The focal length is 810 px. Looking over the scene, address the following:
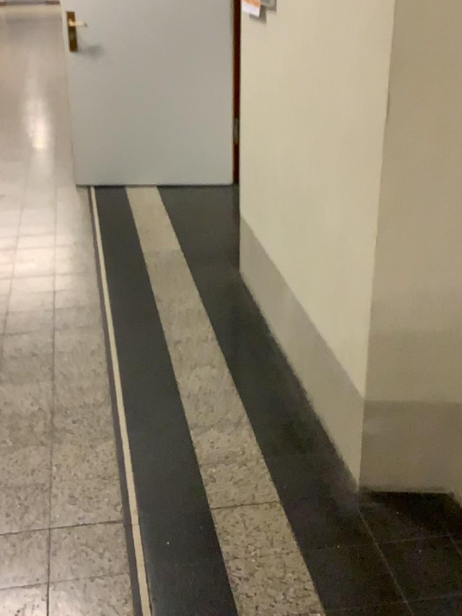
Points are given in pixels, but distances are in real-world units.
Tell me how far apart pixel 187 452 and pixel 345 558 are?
0.63 meters

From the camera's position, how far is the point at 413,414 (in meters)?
2.27

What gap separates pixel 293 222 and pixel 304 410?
0.64 m

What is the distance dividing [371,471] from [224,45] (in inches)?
124

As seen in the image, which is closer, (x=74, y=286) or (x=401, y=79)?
(x=401, y=79)

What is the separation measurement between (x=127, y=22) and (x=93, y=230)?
4.37 feet

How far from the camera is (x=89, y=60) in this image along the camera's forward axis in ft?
15.8

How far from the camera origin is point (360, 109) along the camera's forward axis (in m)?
2.06

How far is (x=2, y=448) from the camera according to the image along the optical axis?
2.53 meters

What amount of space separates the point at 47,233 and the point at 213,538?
8.37 ft

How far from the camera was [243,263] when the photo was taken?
12.2 ft

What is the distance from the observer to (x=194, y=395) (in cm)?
282

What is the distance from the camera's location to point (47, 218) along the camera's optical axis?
14.8 ft

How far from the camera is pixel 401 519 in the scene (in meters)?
2.26

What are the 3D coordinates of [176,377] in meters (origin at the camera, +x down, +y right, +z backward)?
(0.25, -0.20, -2.94)

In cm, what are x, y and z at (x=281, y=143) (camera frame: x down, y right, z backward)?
(-59, 18, -286)

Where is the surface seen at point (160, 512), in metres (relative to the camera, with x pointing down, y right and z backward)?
(0.57, -0.20, -2.27)

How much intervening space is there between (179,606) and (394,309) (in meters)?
0.92

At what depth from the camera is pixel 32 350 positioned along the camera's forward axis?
123 inches
